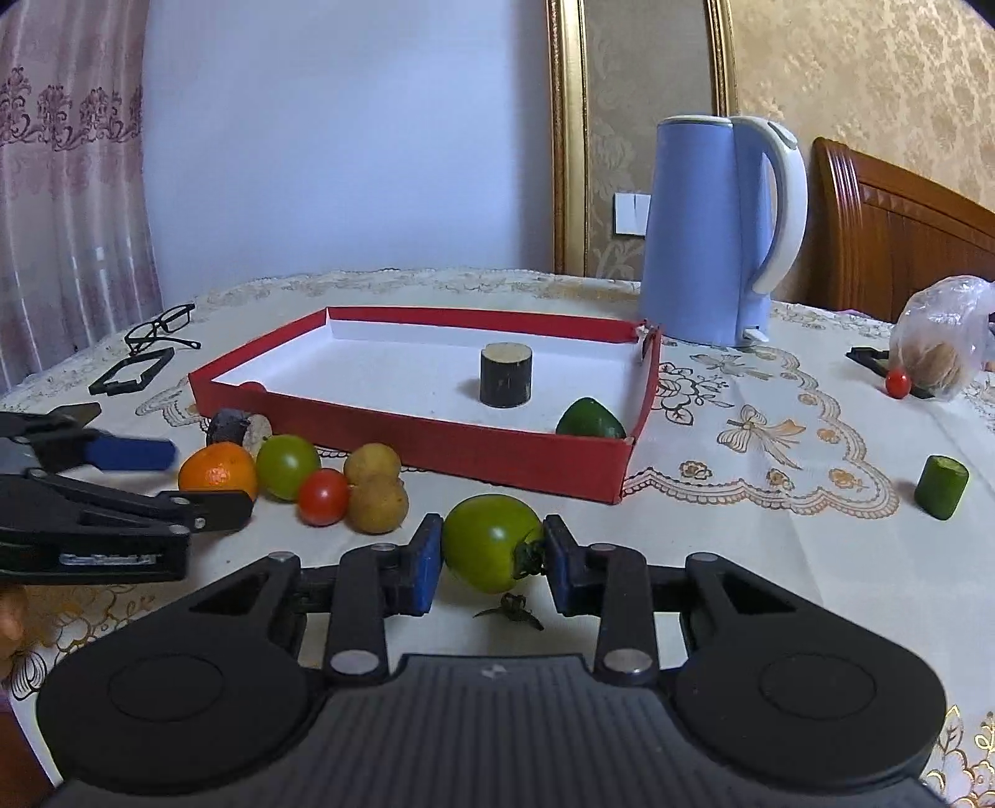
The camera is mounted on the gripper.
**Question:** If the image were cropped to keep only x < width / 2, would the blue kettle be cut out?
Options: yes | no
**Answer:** yes

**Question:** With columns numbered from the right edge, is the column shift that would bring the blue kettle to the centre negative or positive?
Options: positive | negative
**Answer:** positive

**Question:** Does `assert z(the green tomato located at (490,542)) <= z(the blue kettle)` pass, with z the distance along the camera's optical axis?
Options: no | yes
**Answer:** yes

